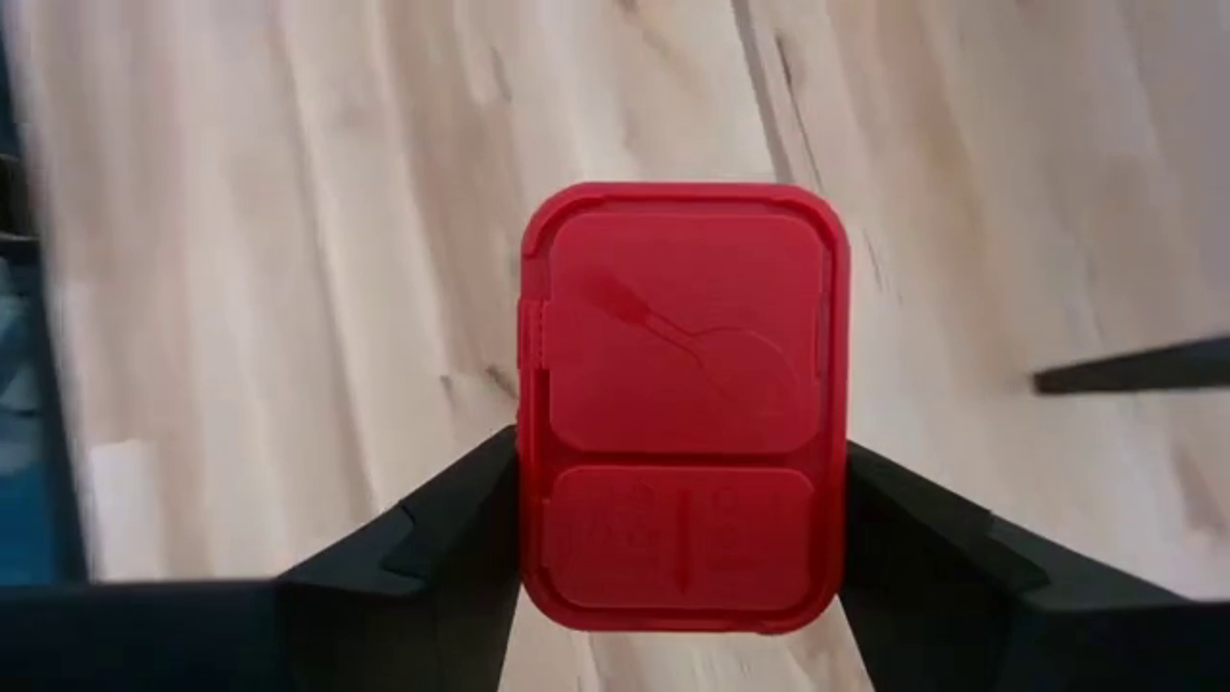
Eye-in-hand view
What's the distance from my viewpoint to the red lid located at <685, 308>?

Roughly 8.6 centimetres.

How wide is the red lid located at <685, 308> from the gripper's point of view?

Maybe 4.5 centimetres.

